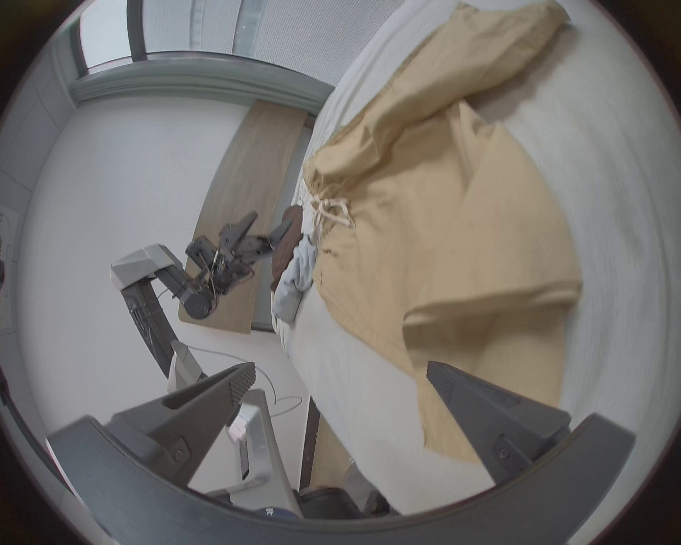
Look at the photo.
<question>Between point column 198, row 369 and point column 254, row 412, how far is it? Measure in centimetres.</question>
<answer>Roughly 16 centimetres.</answer>
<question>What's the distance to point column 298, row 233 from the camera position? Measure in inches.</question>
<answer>I'd say 19 inches.</answer>
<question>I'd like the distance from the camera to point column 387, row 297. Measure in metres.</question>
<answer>Somewhere near 0.18 metres.</answer>
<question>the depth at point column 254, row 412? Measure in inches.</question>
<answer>12 inches.</answer>
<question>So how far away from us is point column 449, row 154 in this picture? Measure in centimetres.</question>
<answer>It's 13 centimetres away.</answer>
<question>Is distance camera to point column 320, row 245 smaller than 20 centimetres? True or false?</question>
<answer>False</answer>
